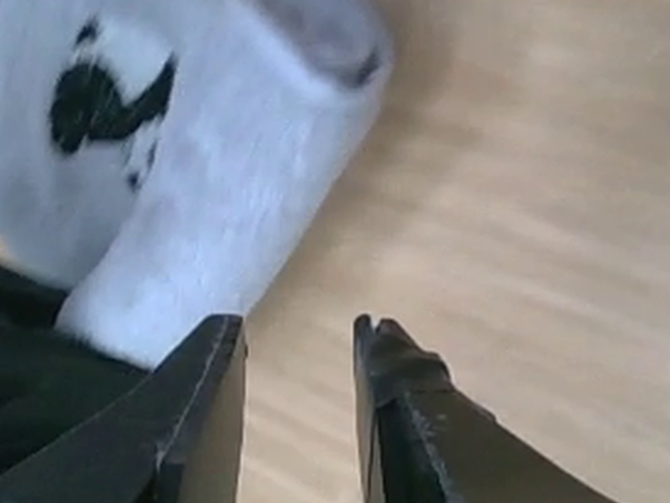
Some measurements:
Find the real distance, not the image one, between pixel (x=114, y=474) and pixel (x=452, y=450).
About 3.2 centimeters apart.
Give the 3D distance separating pixel (x=418, y=442) and pixel (x=504, y=352).
About 17.1 centimeters.
Give me the depth of pixel (x=418, y=442).
It's 9.4 centimeters away.
What is the distance between the camera and pixel (x=504, y=352)?
That's 26.0 centimeters.
Pixel (x=165, y=6) is how far from the camera?
I'd estimate 27.5 centimeters.
How much extra depth does pixel (x=182, y=305) have over pixel (x=452, y=450)?
I'd say 15.0 centimeters.
